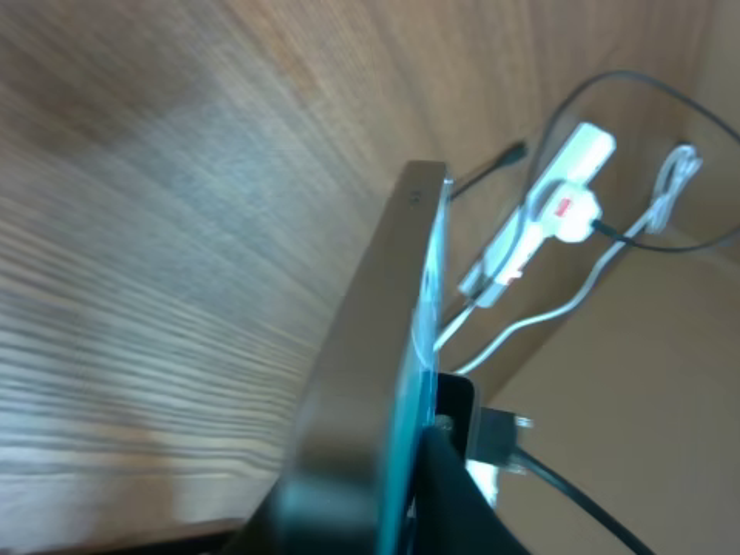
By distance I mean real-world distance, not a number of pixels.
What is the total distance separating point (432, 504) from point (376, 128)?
0.26m

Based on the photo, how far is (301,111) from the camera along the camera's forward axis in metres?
0.26

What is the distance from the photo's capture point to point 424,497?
0.07 metres

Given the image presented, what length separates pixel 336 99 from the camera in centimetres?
26.8

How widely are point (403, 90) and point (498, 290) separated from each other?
0.28 meters

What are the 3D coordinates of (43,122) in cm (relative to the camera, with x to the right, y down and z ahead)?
(-12.2, -5.8, 18.6)

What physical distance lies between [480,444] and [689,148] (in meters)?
0.69

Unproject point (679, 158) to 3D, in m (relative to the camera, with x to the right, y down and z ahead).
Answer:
(0.446, -0.172, 0.716)

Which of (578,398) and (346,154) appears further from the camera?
(578,398)

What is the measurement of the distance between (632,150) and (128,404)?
0.60 meters

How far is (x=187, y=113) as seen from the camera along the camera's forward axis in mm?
219

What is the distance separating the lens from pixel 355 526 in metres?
0.06

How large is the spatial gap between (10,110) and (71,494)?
0.833ft

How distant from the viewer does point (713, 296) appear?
32.12 inches

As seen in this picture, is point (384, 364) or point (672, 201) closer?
point (384, 364)

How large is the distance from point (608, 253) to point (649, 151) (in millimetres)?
197

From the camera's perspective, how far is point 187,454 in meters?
0.38

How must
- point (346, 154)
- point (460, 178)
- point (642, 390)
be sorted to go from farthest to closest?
point (642, 390)
point (460, 178)
point (346, 154)

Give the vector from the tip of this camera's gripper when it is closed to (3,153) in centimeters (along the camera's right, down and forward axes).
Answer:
(-13.5, -8.0, 8.8)

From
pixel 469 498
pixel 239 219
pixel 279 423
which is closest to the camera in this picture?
pixel 469 498

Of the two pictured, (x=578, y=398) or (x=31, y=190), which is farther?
(x=578, y=398)

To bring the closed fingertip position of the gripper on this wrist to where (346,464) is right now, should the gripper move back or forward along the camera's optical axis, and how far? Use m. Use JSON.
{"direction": "back", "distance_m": 0.033}

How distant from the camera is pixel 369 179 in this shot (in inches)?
12.74

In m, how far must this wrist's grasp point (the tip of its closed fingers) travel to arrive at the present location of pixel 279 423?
0.37

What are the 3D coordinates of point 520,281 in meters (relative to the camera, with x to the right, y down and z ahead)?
(0.186, 0.005, 0.620)

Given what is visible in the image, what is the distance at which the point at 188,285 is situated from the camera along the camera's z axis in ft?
0.92

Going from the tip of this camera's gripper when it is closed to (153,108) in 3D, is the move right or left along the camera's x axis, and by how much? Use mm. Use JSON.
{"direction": "left", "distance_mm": 90}
